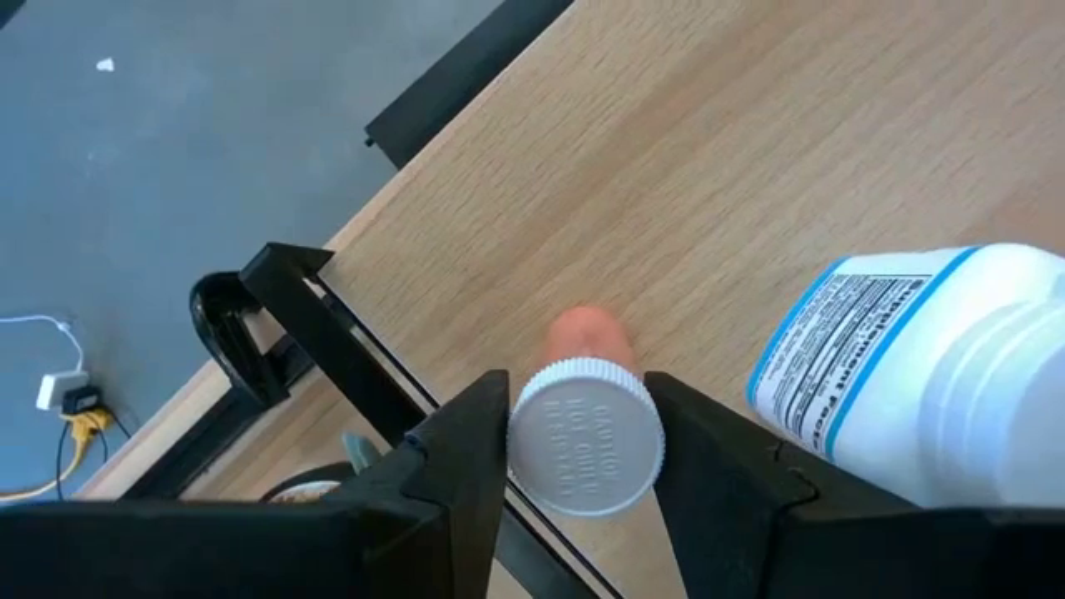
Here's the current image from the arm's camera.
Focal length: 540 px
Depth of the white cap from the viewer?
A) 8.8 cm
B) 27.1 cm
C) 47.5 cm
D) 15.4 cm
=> A
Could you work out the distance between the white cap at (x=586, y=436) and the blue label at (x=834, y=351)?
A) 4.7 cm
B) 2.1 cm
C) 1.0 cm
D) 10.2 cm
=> A
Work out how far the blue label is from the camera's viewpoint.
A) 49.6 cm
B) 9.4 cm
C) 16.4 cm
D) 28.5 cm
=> B
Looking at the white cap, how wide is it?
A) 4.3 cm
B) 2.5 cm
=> B
